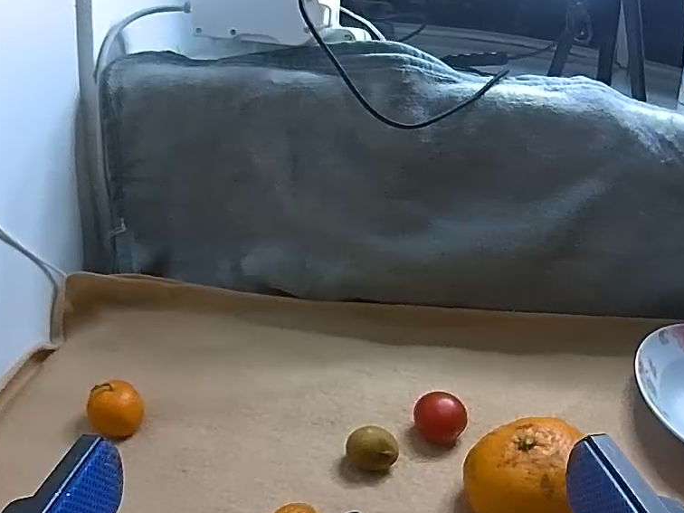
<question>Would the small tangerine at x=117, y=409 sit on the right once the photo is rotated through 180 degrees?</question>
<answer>yes</answer>
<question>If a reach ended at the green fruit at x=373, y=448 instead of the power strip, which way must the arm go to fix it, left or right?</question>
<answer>left</answer>
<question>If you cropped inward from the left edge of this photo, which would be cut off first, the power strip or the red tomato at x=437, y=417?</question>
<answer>the power strip</answer>
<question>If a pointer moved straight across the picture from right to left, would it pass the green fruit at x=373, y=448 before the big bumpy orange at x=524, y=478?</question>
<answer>no</answer>
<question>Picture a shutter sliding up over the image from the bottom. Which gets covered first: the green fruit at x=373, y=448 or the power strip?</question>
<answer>the green fruit</answer>
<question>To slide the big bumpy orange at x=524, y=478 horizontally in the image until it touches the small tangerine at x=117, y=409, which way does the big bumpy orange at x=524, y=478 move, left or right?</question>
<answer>left</answer>
